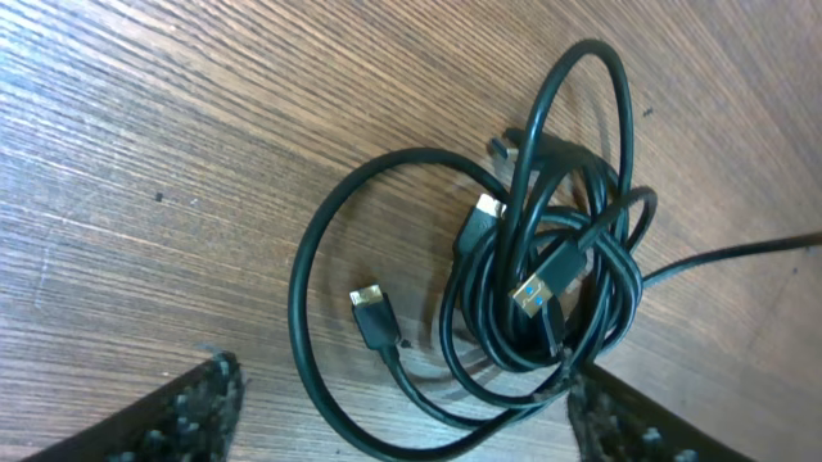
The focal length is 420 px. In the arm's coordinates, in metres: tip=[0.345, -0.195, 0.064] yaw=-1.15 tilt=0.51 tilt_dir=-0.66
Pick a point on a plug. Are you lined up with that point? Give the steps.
Plug: at (373, 308)
Where the gripper would land: (322, 277)
Gap right in the image ≈ 0.017 m
Gap up in the image ≈ -0.012 m
Image right, in the arm's axes = (cos(yaw), sin(yaw)) = (cos(-1.15), sin(-1.15)) = (0.408, -0.913)
Image up, in the arm's axes = (-sin(yaw), cos(yaw)) = (0.913, 0.408)
Move = gap right × image right + gap up × image up = 0.017 × (0.408, -0.913) + (-0.012) × (0.913, 0.408) = (-0.004, -0.020) m
Target = tip + move = (0.345, -0.195) + (-0.004, -0.020) = (0.341, -0.215) m
Length of the move = √((-0.004)² + (-0.020)²) = 0.02040 m
Lined up (within 0.02 m)? 0.02040 ≥ 0.02, so no
